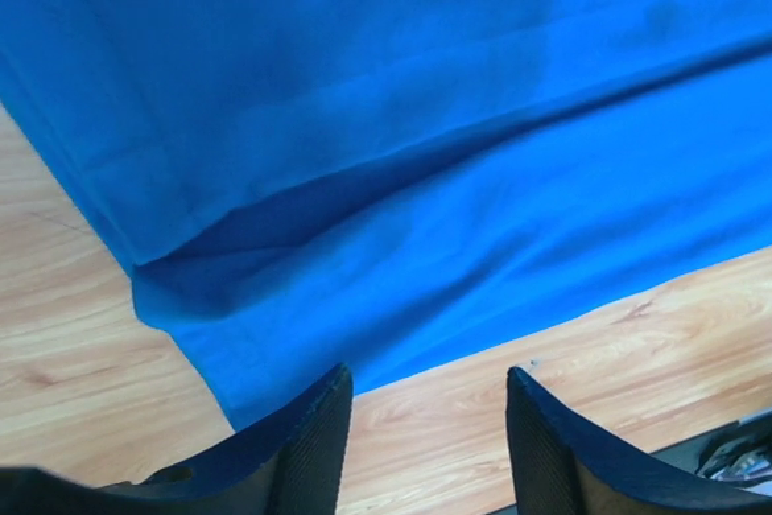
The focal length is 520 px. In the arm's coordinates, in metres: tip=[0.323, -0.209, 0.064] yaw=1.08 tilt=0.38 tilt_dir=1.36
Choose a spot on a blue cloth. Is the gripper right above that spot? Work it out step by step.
Blue cloth: pixel (393, 181)
Spot straight below the gripper: (377, 272)
Error right in the picture ~ 0.008 m
Error up in the picture ~ 0.035 m
Picture right, in the arm's axes = (cos(yaw), sin(yaw)) = (cos(1.08), sin(1.08)) = (0.471, 0.882)
Picture up, in the arm's axes = (-sin(yaw), cos(yaw)) = (-0.882, 0.471)
Move = error right * picture right + error up * picture up = 0.008 * (0.471, 0.882) + 0.035 * (-0.882, 0.471) = (-0.027, 0.024) m
Target = tip + move = (0.323, -0.209) + (-0.027, 0.024) = (0.296, -0.185) m
Length of the move = sqrt((-0.027)**2 + 0.024**2) = 0.036 m
Lined up (within 0.02 m)? 0.036 >= 0.02, so no
